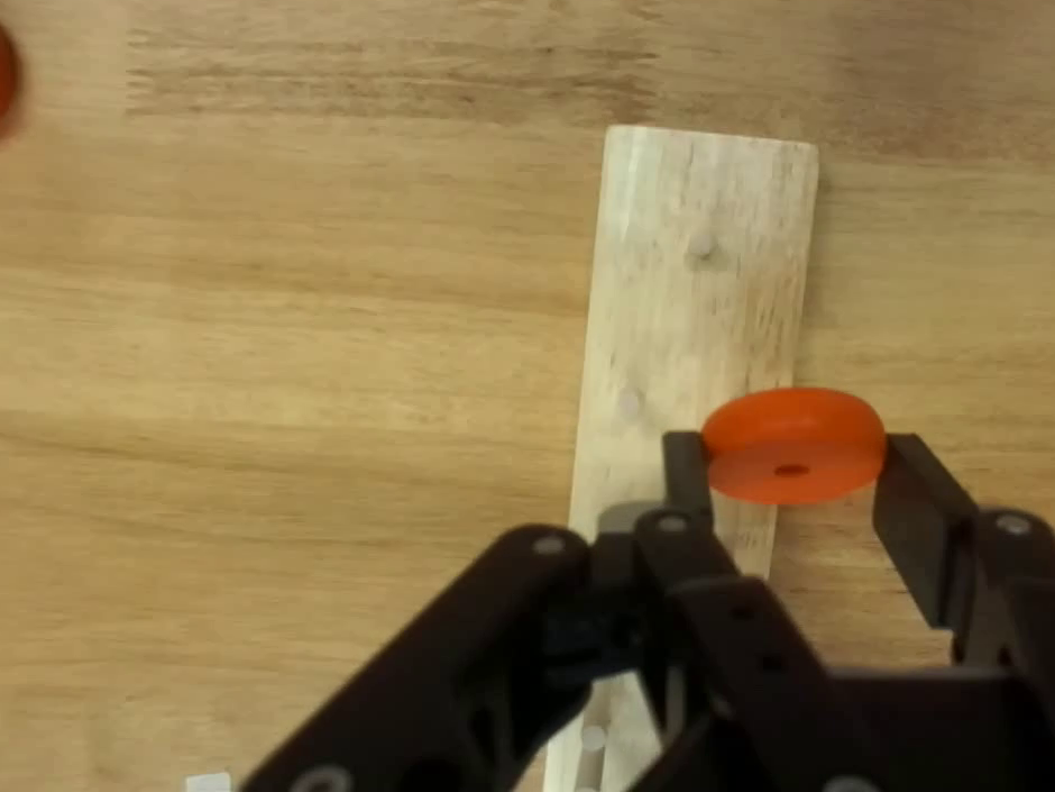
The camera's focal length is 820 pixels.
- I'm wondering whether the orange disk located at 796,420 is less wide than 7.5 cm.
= yep
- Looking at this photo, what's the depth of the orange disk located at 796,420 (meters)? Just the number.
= 0.155
